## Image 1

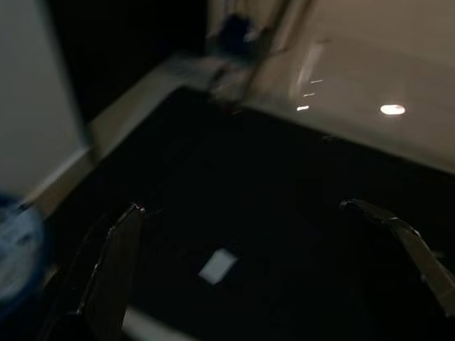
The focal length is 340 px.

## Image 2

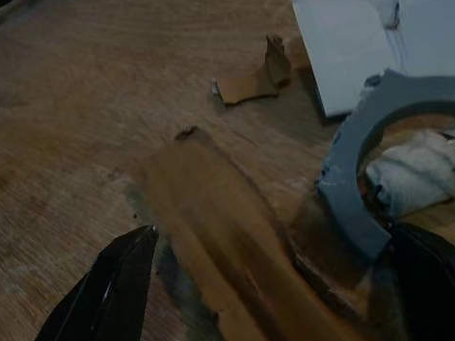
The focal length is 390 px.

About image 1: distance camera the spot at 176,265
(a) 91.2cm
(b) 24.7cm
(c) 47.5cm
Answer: a
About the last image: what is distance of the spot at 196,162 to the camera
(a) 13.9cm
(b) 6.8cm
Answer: a
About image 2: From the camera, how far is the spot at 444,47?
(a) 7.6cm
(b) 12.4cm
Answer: b
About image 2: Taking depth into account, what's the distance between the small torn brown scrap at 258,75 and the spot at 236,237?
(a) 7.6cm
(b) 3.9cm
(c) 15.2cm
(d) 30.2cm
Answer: a
